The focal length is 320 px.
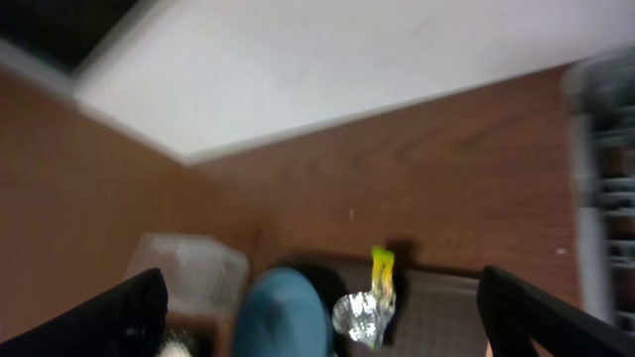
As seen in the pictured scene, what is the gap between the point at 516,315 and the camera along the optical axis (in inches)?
3.07

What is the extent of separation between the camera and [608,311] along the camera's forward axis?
269 mm

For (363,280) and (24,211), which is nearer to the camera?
(363,280)

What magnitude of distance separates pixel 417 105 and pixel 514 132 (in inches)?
6.66

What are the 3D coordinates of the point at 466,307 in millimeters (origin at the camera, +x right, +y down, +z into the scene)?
(182, 156, 382)

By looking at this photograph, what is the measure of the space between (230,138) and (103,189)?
40.9 centimetres

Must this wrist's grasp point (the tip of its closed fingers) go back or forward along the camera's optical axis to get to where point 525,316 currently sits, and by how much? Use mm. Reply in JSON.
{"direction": "back", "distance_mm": 20}

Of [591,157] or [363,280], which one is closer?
[591,157]

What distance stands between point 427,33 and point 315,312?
0.443 meters

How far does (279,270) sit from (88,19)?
59.4cm

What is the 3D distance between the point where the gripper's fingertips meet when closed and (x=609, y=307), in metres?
0.315

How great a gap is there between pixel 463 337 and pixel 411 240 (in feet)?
0.451

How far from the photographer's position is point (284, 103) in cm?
65.0

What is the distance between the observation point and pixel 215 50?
0.552 m

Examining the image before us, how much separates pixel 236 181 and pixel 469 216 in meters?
0.583

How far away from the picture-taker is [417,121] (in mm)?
547

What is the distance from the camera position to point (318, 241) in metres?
0.577

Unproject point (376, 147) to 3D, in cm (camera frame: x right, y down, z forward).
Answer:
(11.2, -5.4, 58.2)

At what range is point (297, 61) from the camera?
1.740ft

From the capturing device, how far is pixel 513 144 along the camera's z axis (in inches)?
16.88

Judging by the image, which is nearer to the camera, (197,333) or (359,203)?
(359,203)

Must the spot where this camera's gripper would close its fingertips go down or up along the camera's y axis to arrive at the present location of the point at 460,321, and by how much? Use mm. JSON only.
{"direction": "down", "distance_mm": 137}

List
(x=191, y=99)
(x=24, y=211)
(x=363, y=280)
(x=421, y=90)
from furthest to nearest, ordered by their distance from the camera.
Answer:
(x=24, y=211) → (x=191, y=99) → (x=421, y=90) → (x=363, y=280)

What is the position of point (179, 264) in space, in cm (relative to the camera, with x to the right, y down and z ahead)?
(-35.6, 23.0, 84.4)

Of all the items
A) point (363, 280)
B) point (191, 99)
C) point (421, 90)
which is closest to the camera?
point (363, 280)

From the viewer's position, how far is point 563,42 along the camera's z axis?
39.1 centimetres

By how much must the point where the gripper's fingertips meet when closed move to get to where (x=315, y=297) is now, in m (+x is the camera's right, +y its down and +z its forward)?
(0.001, 0.155, 0.415)
